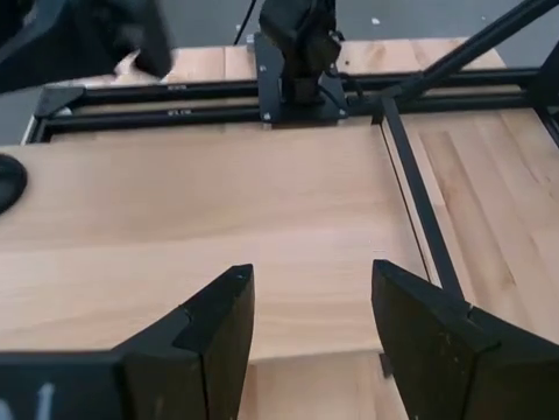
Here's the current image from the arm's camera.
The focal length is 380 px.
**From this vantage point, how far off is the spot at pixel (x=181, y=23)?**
About 207.2 centimeters

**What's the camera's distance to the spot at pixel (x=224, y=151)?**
About 32.9 centimeters

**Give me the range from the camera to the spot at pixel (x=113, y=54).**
About 24.2 centimeters

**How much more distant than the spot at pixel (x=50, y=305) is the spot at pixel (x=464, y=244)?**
About 19.1 centimeters

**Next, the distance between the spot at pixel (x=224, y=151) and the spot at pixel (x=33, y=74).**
About 14.7 centimeters

